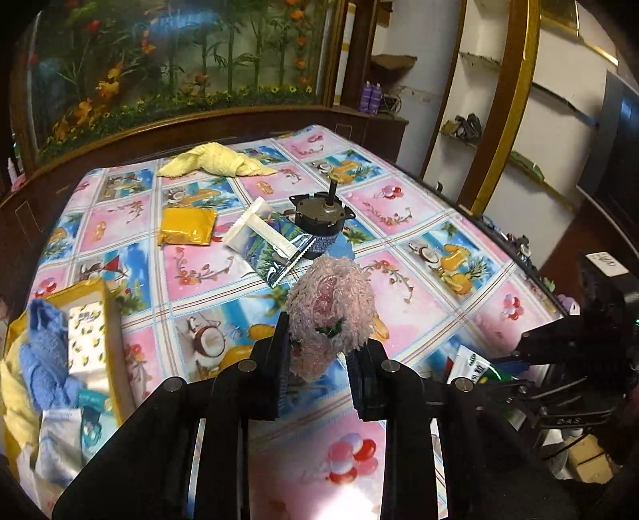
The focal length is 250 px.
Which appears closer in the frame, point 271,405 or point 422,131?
point 271,405

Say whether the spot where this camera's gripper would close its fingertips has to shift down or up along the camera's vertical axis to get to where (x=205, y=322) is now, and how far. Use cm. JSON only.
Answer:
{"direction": "down", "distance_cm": 2.2}

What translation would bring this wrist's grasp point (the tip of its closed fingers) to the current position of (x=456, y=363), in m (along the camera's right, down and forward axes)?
(0.112, 0.046, 0.032)

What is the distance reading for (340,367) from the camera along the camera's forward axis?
19.7 centimetres

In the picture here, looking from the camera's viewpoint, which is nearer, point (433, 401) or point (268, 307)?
point (433, 401)

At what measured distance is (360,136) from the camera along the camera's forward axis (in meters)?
1.389

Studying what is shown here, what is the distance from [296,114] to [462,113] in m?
0.962

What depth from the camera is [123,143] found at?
78.9 centimetres

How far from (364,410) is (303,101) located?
59.74 inches

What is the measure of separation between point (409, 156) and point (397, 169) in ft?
4.264

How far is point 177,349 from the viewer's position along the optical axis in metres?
0.185

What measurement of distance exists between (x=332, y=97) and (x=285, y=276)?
55.90 inches

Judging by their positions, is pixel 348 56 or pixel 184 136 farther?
pixel 348 56

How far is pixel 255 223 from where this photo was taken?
264mm

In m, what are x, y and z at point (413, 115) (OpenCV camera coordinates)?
(0.672, -1.015, 1.394)

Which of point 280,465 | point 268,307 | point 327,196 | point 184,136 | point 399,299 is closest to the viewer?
point 280,465

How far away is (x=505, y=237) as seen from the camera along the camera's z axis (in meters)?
0.994

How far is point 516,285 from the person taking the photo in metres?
0.289

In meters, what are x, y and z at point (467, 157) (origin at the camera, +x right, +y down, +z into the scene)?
(0.857, -0.590, 1.119)

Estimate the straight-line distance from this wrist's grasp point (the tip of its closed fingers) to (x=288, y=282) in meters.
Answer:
0.134

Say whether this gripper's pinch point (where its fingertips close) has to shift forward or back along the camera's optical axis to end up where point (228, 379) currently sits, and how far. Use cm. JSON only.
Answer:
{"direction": "back", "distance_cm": 6.2}

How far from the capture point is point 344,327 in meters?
0.096

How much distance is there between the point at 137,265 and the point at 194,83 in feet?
3.824

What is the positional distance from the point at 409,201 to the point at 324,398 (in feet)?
1.160

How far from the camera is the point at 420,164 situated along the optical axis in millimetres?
1518

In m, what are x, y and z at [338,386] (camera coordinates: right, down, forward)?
(0.018, 0.103, 0.184)

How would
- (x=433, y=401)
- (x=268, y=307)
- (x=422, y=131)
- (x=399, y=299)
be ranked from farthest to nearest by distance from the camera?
1. (x=422, y=131)
2. (x=399, y=299)
3. (x=268, y=307)
4. (x=433, y=401)
